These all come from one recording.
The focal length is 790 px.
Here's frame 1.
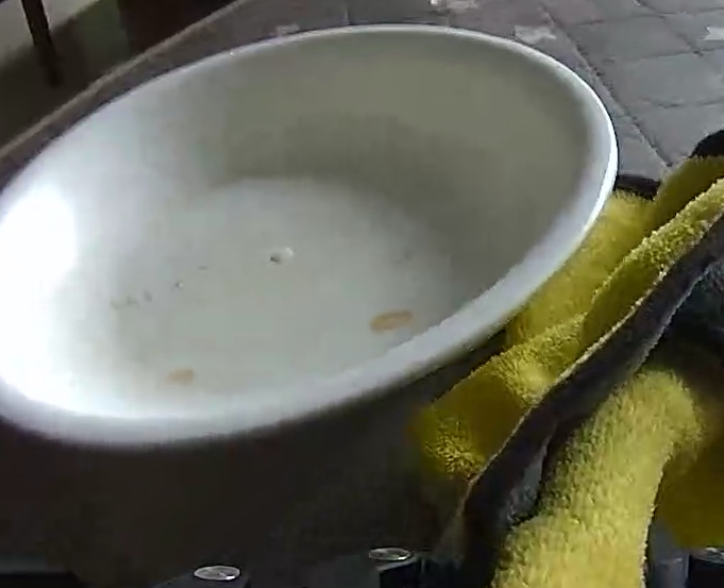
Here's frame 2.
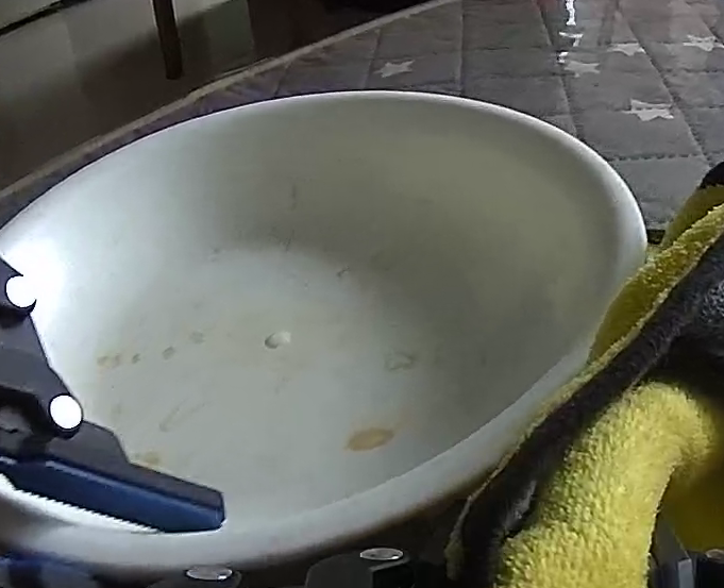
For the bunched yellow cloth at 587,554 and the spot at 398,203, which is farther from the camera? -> spot at 398,203
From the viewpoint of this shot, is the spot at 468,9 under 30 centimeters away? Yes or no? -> no
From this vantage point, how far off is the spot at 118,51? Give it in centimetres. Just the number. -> 298.3
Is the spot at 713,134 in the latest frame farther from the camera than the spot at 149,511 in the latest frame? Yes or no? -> yes
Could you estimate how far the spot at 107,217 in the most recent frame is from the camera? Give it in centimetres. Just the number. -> 29.2
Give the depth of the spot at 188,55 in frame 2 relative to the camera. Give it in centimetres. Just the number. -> 275.3
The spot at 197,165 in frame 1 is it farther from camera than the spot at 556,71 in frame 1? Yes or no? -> yes
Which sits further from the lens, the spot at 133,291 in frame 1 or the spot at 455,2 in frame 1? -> spot at 455,2 in frame 1
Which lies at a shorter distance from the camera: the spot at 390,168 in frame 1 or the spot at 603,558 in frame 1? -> spot at 603,558 in frame 1
